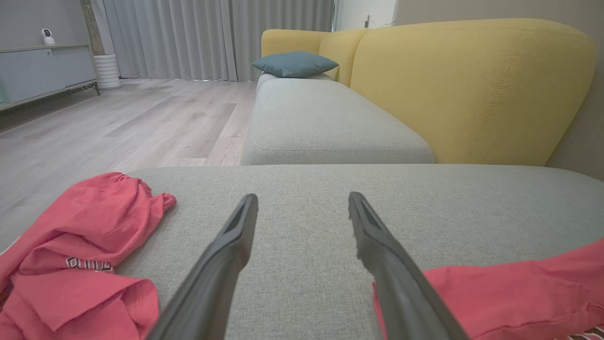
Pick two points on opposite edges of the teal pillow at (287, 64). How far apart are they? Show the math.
True size ≈ 65.6 cm
Opposite edges: (251, 64), (338, 64)
Apparent size = 338 - 251 = 87 px
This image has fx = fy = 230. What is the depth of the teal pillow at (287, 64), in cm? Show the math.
Depth = focal length × true size / apparent size = 230 × 65.6 / 87 = 173.4 cm
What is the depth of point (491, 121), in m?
0.571
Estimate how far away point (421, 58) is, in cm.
80.3
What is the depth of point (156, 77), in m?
3.341
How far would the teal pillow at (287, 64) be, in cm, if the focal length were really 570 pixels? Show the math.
Depth = focal length × true size / apparent size = 570 × 65.6 / 87 = 429.8 cm
